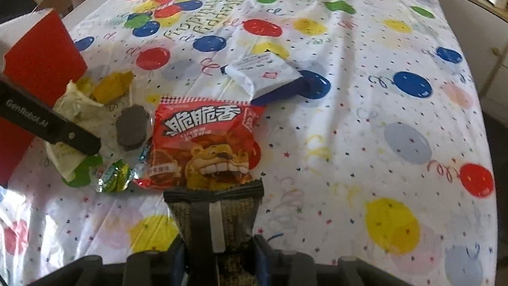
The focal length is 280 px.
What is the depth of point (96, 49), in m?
0.369
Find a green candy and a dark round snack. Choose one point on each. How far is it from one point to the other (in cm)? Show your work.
Green candy: pixel (115, 177), depth: about 22.1 cm
Dark round snack: pixel (132, 127), depth: about 26.2 cm
Difference across the image: about 4.9 cm
Depth difference = 26.2 - 22.1 = 4.1 cm
Straight-line distance = sqrt(difference across the image^2 + depth difference^2) = sqrt(4.9^2 + 4.1^2) = 6.4 cm
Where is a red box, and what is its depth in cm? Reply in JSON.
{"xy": [40, 52], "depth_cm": 26.1}
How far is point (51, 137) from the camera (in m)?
0.153
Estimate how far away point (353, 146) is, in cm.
21.8
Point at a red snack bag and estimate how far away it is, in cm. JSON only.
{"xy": [204, 145], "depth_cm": 20.2}
